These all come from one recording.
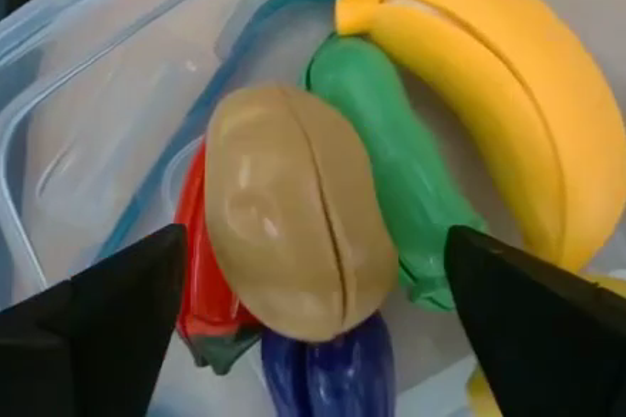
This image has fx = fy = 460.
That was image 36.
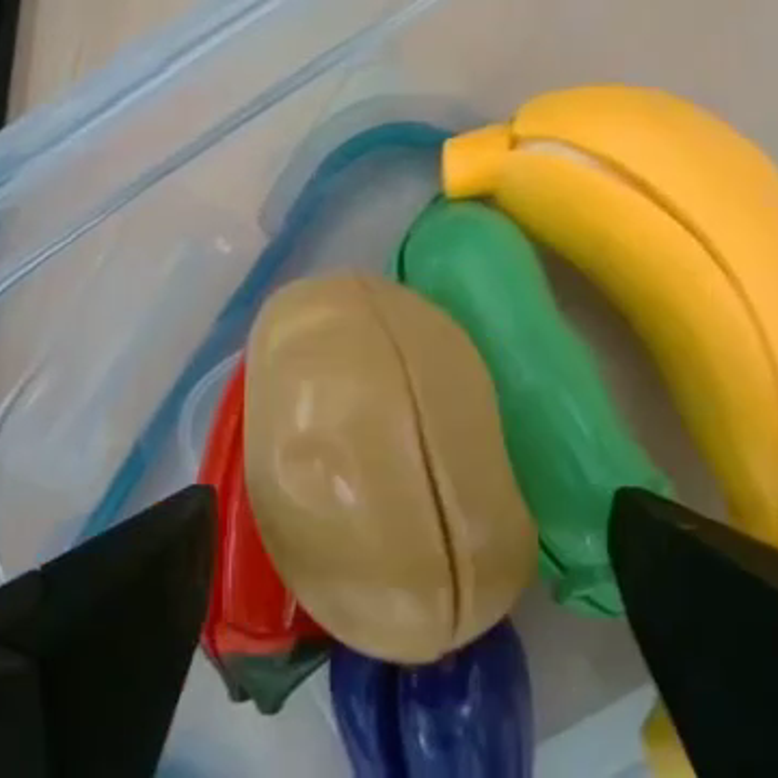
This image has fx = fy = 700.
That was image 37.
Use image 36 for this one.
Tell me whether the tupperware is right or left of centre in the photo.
left
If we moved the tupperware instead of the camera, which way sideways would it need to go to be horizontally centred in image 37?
right
